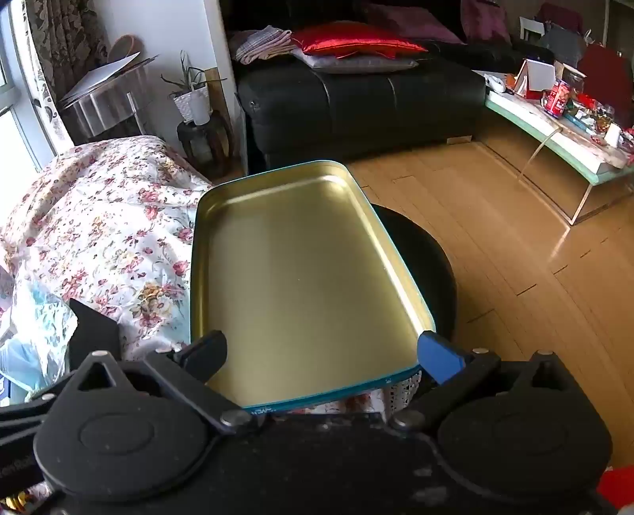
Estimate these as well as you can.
> am i right that point [412, 357] is further from camera than point [232, 63]
Options: Yes | No
No
> Who's closer to the camera, point [258, 49] or point [89, 173]?
Options: point [258, 49] | point [89, 173]
point [89, 173]
> What's the distance from my viewpoint to point [400, 295]?
Options: 48.6 centimeters | 26.9 centimeters | 14.9 centimeters
26.9 centimeters
